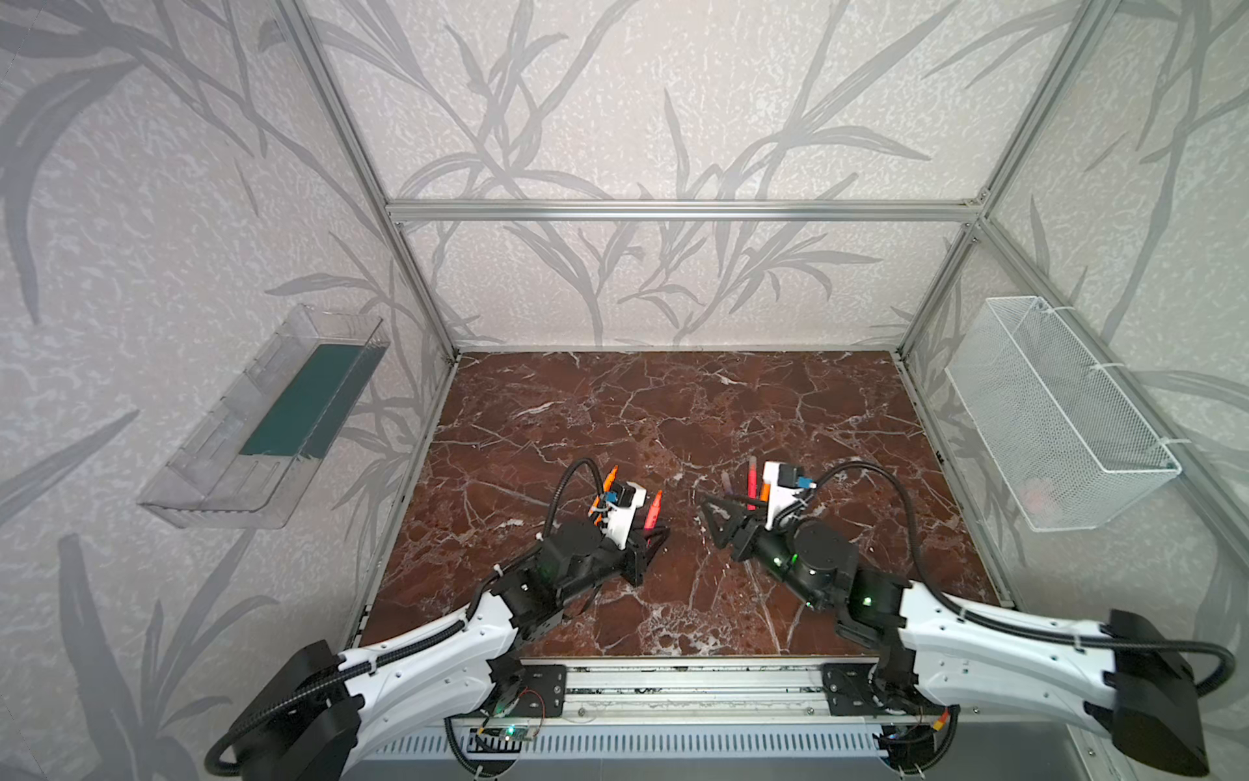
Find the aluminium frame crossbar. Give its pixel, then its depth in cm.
(616, 211), 97.5 cm
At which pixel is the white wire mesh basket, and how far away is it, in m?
(1068, 443), 0.642 m
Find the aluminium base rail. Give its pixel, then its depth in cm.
(849, 695), 74.5 cm
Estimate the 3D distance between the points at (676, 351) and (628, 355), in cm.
12.3
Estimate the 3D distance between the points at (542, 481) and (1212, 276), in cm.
106.8
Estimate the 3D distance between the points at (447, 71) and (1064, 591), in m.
1.339
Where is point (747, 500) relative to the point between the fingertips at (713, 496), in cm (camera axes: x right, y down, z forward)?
5.1, 0.5, 0.0
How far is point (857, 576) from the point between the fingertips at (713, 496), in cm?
22.1
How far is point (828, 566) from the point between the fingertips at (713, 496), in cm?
22.6
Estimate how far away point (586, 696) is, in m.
0.762
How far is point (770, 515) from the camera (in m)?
0.646
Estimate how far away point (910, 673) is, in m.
0.635
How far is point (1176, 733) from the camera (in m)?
0.406
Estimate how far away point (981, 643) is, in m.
0.494
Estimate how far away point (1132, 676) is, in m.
0.423
